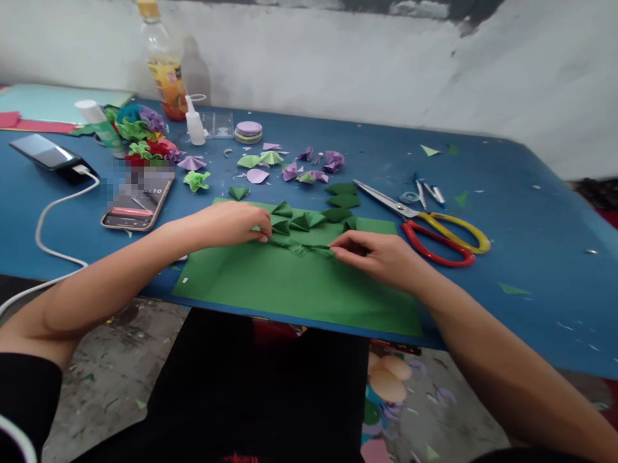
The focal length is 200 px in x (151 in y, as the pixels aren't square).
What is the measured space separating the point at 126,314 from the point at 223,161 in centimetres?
103.5

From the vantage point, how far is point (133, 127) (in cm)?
27.1

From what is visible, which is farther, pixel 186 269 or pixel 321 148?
pixel 321 148

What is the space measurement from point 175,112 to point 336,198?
1.392 ft

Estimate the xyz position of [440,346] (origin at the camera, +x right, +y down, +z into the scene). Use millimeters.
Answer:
(136, 170, 287)

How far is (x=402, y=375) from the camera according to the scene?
935mm

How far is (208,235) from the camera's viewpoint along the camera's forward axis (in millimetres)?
187

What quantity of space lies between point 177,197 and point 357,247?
29.2 centimetres

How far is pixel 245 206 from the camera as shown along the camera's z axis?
0.22 meters

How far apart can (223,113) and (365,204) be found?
430 mm

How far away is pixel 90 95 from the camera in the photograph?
375mm

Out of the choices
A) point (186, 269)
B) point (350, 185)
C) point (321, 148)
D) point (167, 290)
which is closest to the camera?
point (167, 290)

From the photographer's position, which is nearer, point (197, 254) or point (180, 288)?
point (180, 288)

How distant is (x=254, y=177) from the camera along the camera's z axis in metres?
0.36

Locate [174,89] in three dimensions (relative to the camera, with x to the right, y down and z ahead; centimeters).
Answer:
(-26.2, -38.0, 34.5)

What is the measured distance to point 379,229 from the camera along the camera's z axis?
0.37 m

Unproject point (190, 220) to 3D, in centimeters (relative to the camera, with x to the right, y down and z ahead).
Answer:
(-12.0, -1.6, 18.7)

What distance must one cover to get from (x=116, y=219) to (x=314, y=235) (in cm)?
30.1

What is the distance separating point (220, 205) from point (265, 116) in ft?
1.39

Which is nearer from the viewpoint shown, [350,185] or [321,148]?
[350,185]

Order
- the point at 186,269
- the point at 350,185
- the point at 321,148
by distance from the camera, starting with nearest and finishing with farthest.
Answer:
the point at 186,269
the point at 350,185
the point at 321,148

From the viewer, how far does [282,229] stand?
31.0cm

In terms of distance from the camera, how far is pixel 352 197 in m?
0.39
